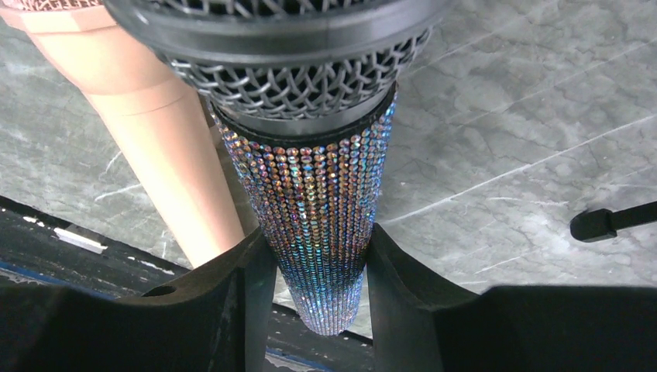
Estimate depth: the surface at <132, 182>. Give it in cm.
18.4 centimeters
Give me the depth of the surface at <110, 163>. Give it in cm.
17.6 centimeters
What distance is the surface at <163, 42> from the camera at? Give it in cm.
4.7 centimeters
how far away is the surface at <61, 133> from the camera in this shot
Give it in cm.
16.4 centimeters
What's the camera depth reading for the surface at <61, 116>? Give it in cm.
15.8 centimeters
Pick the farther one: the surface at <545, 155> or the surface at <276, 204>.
The surface at <545, 155>
